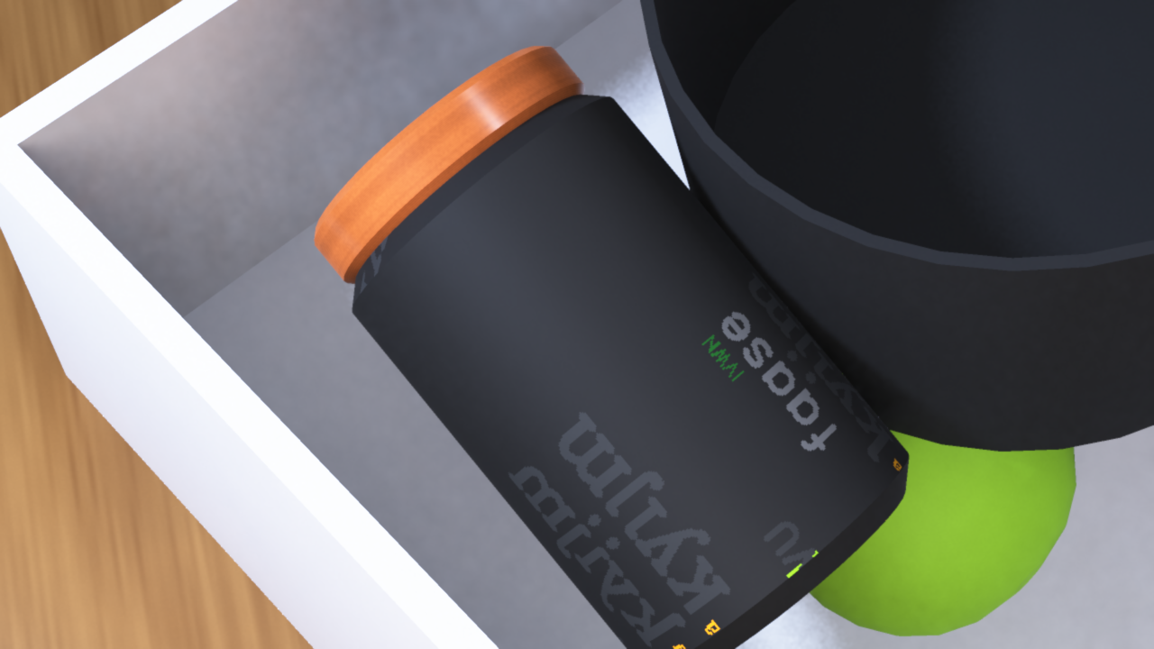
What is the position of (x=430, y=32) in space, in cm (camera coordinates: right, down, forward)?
(-4.4, -8.8, 56.0)

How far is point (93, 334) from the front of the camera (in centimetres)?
48.2

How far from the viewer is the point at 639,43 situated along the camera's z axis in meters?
0.626

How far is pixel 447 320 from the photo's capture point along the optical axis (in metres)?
0.405

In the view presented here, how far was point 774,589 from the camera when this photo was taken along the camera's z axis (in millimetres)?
395

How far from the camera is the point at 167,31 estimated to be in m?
0.475

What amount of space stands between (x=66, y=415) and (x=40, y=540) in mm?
41

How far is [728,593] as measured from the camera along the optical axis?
397 millimetres

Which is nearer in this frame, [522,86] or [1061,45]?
[522,86]

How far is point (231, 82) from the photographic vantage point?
50.3cm

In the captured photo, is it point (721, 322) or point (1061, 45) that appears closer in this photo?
point (721, 322)

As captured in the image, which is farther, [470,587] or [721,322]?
[470,587]

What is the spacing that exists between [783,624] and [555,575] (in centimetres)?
6.6

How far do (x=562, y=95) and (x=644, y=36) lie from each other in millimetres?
214

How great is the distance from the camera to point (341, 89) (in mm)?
545

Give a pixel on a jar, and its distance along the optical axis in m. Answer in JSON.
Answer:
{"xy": [610, 358], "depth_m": 0.398}

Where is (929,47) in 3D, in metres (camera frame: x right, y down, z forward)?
(0.097, -0.076, 0.509)
